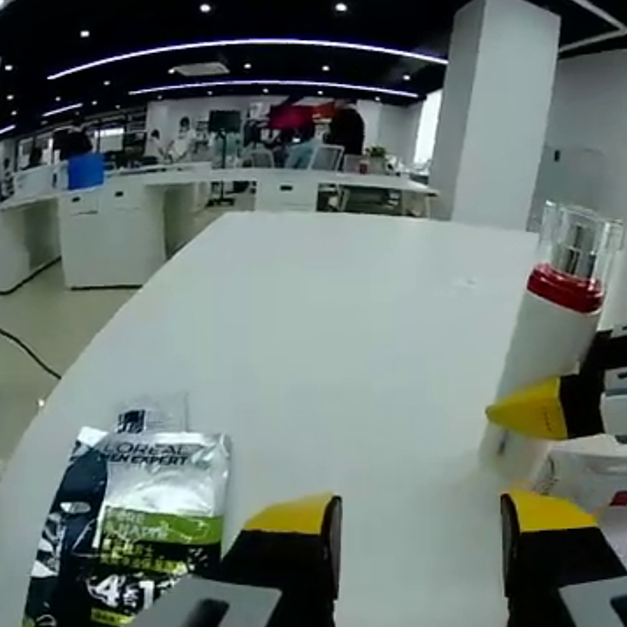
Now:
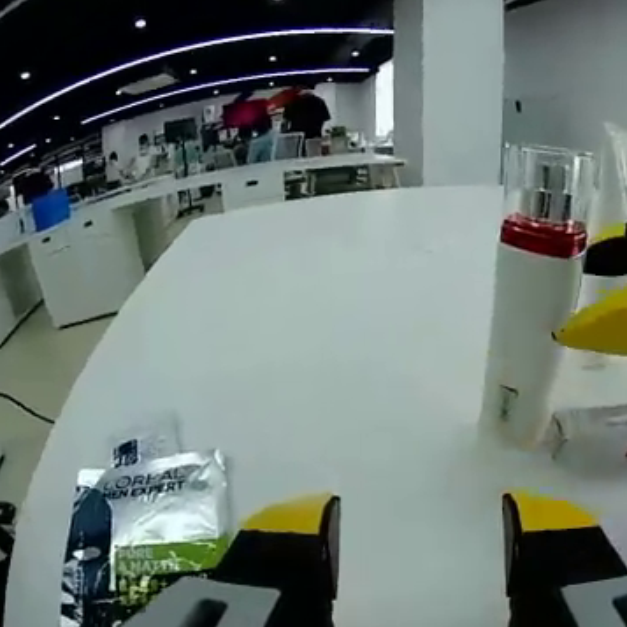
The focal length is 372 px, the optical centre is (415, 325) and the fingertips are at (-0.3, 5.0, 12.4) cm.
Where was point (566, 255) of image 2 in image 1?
[584, 310]
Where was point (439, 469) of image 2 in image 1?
[436, 489]
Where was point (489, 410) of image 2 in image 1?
[489, 442]
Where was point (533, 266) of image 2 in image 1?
[553, 315]
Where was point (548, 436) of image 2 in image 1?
[541, 474]
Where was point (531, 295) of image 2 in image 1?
[547, 343]
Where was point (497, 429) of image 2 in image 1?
[495, 461]
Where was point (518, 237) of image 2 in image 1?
[543, 288]
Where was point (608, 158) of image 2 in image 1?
out of view
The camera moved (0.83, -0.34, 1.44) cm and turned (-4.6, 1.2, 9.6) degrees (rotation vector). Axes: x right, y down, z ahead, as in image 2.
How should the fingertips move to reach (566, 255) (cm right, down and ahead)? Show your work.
In image 1: (584, 310)
Lens distortion: too large to triangulate
Estimated depth ≈ 15.5 cm
Right of the camera ≈ 6.8 cm
Down from the camera ≈ -3.2 cm
Offset = (right, down, depth) - fingertips = (6.8, -3.2, 15.5) - (-0.3, 5.0, 12.4) = (7.1, -8.2, 3.1) cm
If I closed now, would that point be between the fingertips? no
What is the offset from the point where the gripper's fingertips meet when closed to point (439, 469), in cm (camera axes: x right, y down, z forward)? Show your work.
In image 1: (436, 489)
Lens distortion: too large to triangulate
Estimated depth ≈ 19.8 cm
Right of the camera ≈ 1.4 cm
Down from the camera ≈ 8.1 cm
Offset = (right, down, depth) - fingertips = (1.4, 8.1, 19.8) - (-0.3, 5.0, 12.4) = (1.7, 3.1, 7.4) cm
If I closed now, would that point be between the fingertips? no
